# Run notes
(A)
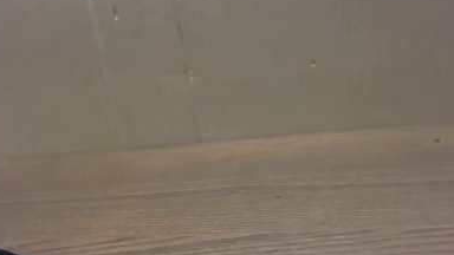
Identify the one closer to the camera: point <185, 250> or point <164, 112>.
Point <185, 250>
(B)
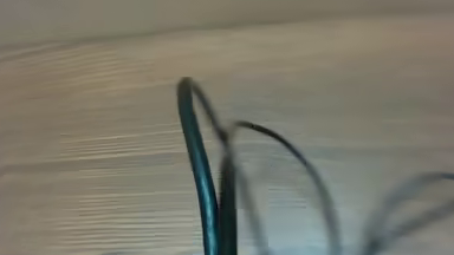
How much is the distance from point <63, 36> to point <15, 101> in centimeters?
9.4 centimetres
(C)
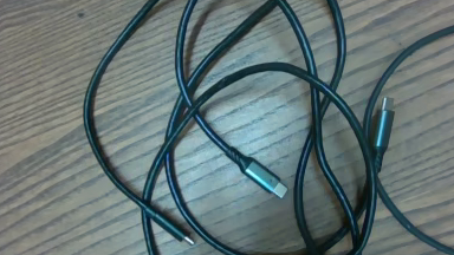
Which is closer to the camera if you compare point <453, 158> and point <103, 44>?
Point <453, 158>
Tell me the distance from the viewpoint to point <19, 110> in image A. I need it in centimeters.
68.2 centimetres
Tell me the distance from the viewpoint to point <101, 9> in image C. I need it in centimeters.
26.2 centimetres
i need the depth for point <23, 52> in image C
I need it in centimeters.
26.5 centimetres
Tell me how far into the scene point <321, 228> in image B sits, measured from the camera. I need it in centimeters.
32.4 centimetres
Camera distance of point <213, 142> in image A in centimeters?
64.4 centimetres
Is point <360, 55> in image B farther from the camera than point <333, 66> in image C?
Yep
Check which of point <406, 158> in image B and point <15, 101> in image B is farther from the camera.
Point <15, 101> in image B
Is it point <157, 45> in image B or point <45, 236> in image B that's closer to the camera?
Point <45, 236> in image B
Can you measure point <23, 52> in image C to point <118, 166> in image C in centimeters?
10.4 centimetres
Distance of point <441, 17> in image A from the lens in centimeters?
52.5 centimetres
